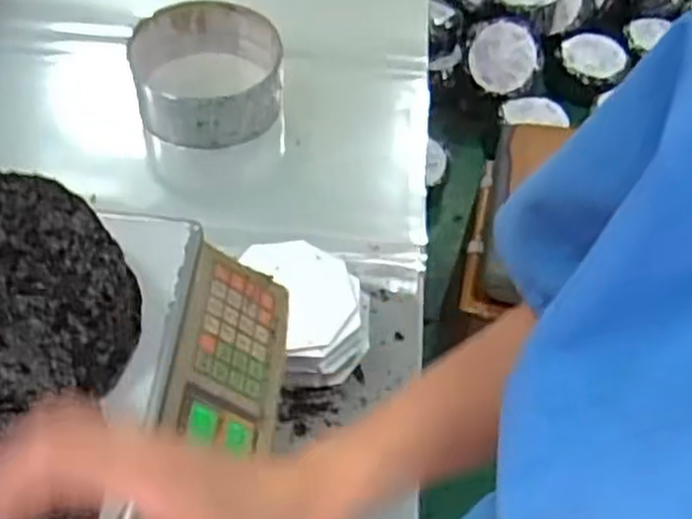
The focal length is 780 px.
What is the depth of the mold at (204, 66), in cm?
106.1
